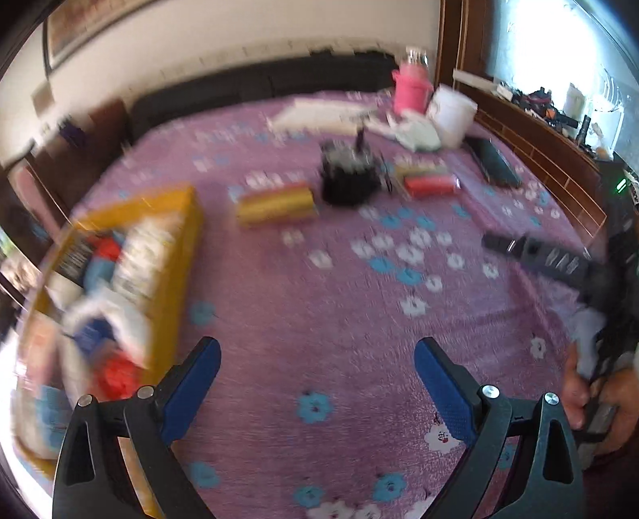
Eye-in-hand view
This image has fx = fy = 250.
Estimate the camera's range to the yellow box seen at (178,256). 188mm.
How much distance separates the camera from the yellow-faced pack seen at (277,208)? 246mm.
In terms of distance to the camera, which is greater: pixel (248,201) or pixel (500,351)? Pixel (248,201).
If you measured from the camera, how much farther would pixel (281,181) be than pixel (265,275)? 91mm.
Is pixel (467,234) further away from the camera than pixel (430,84)? No.
